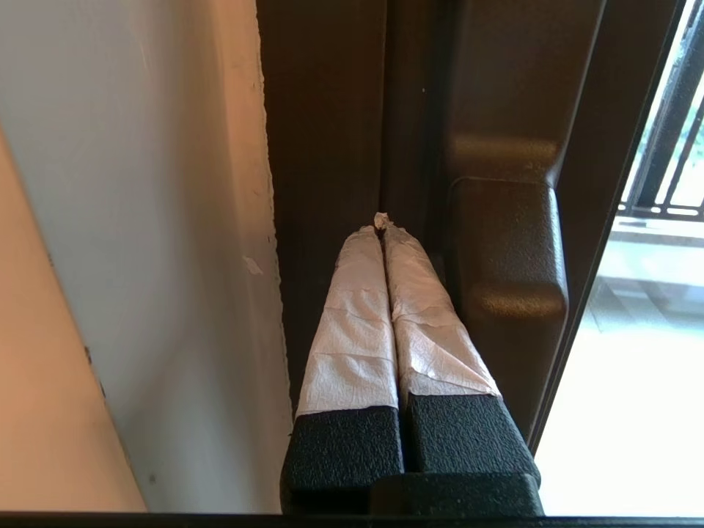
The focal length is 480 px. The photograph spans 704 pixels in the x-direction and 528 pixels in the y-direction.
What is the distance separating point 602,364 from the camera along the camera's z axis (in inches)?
58.55

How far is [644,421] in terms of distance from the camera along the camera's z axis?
1316mm

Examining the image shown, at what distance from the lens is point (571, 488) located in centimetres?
116.1

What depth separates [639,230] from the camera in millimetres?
1881

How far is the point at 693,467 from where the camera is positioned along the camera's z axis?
1.200 metres

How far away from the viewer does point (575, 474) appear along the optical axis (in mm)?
1190

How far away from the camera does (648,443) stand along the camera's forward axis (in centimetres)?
125.7

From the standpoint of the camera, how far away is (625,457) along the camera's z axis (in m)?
1.222

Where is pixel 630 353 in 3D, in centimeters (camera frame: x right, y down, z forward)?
(88.9, 28.8, 151.8)

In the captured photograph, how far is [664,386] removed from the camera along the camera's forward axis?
1413 millimetres
